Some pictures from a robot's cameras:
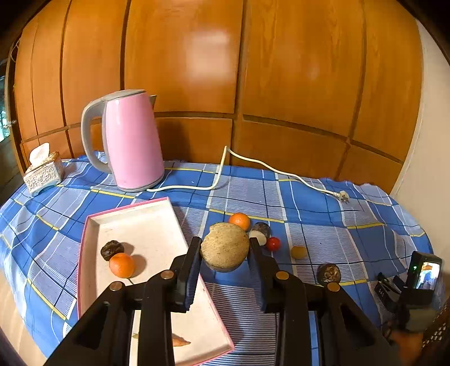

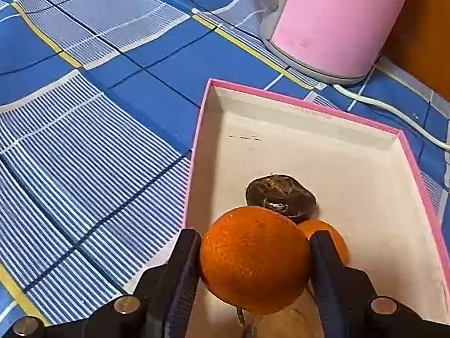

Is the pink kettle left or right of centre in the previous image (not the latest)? left
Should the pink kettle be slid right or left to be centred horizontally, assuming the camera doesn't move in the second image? left
